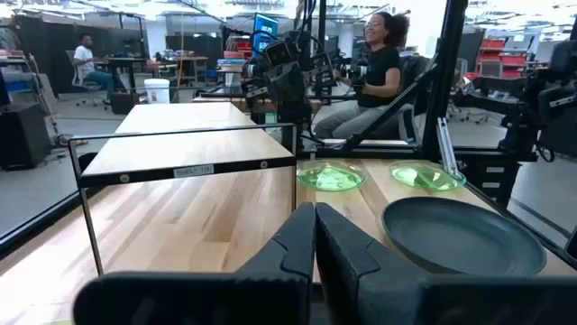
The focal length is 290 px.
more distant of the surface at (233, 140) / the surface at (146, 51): The surface at (146, 51).
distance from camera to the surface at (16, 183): 249 centimetres.
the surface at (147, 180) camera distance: 27 centimetres.
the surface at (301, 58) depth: 63 centimetres.
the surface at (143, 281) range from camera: 3 centimetres.
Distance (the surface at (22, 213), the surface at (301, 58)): 247 centimetres.
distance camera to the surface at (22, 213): 205 centimetres.
